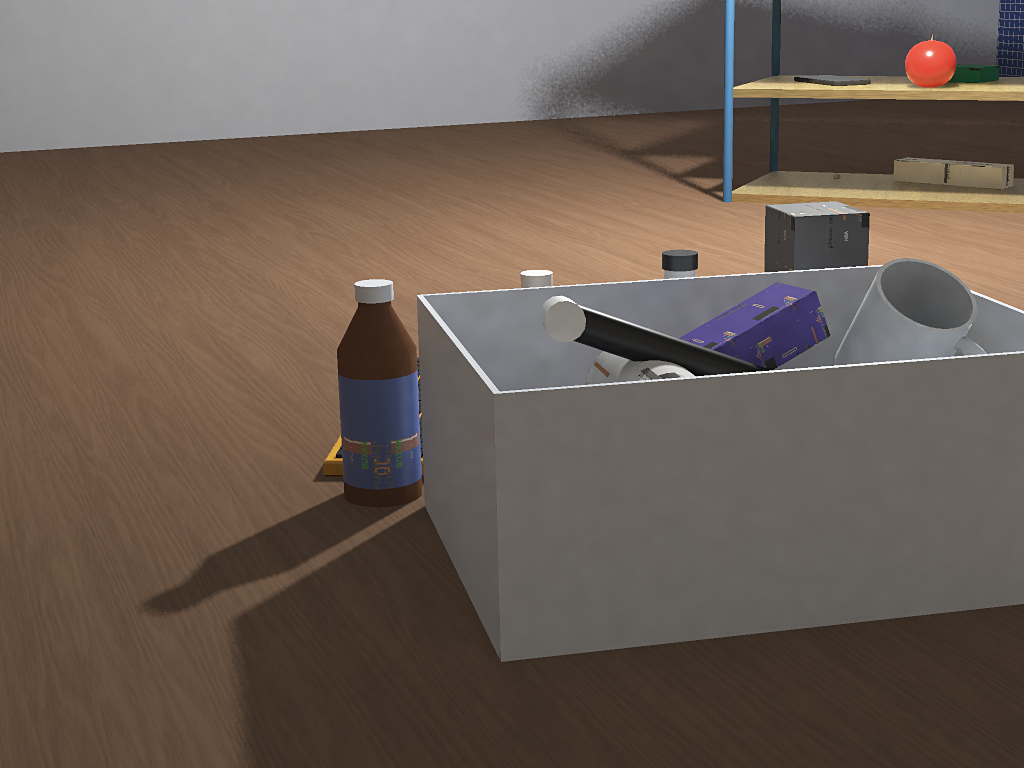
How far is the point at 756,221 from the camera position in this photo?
2575 millimetres

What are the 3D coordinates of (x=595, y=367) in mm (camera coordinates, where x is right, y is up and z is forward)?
(59, 12, 1123)

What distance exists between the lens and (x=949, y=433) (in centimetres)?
100.0

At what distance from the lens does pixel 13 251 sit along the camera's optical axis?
245.8 cm

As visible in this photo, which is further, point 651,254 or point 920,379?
point 651,254

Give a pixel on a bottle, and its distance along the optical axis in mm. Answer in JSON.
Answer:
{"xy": [379, 403], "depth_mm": 1237}

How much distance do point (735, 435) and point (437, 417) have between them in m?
0.27

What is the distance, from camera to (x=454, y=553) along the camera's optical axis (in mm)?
1126

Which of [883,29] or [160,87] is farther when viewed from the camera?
[883,29]

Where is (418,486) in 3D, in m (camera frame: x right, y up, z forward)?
(-0.075, -0.082, 1.275)

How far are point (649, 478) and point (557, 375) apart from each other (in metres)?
0.30

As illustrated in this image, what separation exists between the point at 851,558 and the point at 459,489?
0.26 m

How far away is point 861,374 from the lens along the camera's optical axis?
978mm

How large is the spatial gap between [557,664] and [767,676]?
12.6cm

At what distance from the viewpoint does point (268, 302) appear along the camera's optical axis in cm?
203.9

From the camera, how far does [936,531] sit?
1016mm

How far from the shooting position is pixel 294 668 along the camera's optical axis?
972 mm

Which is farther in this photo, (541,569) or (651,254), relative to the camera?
(651,254)
